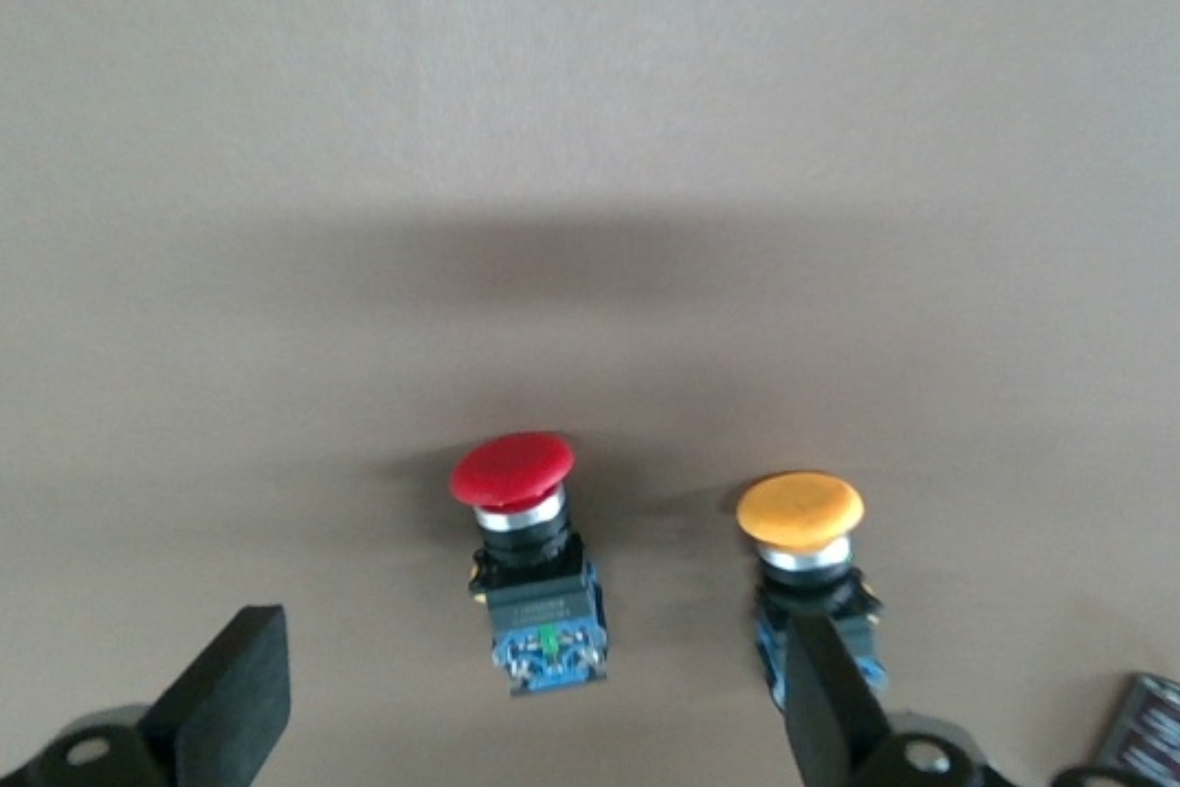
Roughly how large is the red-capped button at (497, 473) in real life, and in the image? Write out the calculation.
True span ≈ 3.6 cm
Opposite edges: (453, 473), (568, 473)
Span in the image = 568 − 453 = 115 px
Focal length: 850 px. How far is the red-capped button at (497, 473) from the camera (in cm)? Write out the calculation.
Depth = focal length × true span / span in the image = 850 × 3.6 / 115 = 26.6 cm
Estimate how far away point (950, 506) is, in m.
0.295
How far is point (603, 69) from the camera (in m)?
0.258
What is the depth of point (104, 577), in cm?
28.7
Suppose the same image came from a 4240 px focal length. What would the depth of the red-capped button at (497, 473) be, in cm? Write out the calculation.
Depth = focal length × true span / span in the image = 4240 × 3.6 / 115 = 132.7 cm
